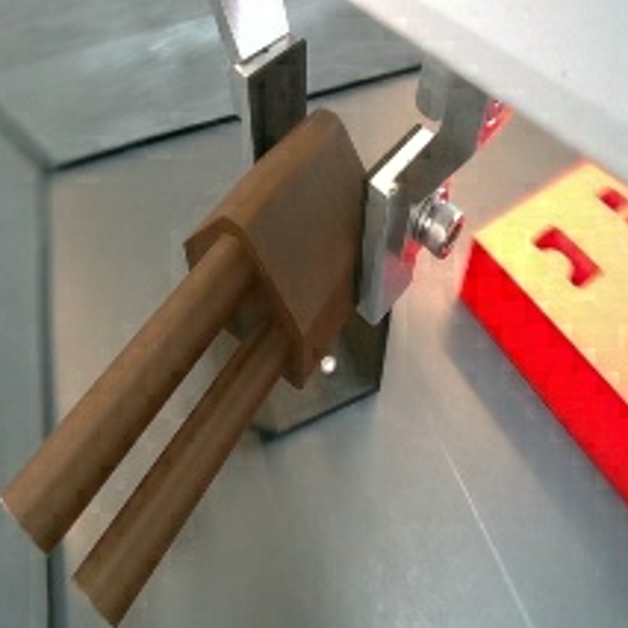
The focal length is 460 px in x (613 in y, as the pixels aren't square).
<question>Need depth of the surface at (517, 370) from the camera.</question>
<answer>Approximately 13.2 in</answer>
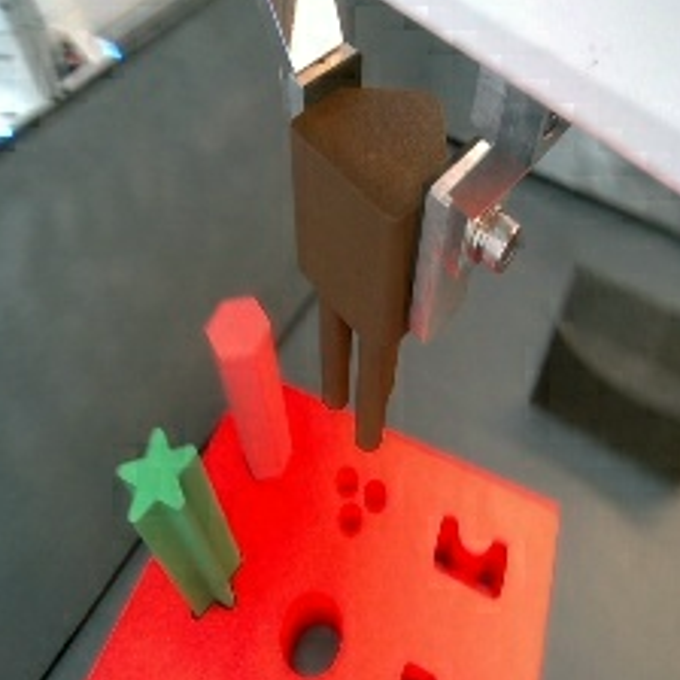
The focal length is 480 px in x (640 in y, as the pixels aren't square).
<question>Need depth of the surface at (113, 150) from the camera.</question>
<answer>Approximately 14.2 in</answer>
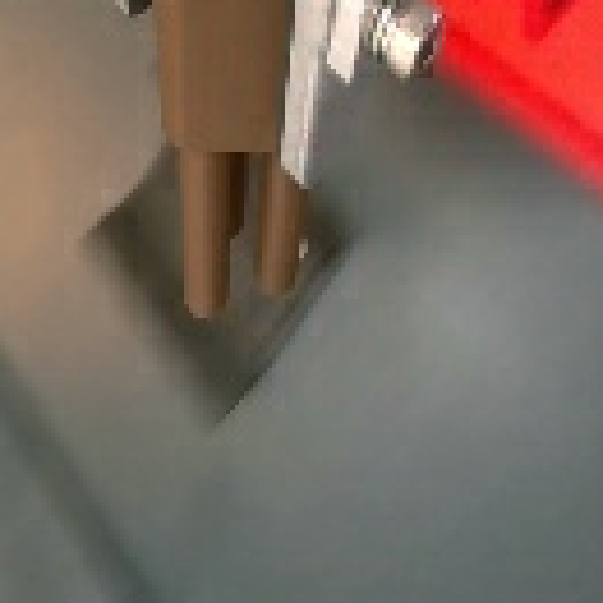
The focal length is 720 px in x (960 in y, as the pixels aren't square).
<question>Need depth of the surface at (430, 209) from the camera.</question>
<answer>Approximately 16.3 in</answer>
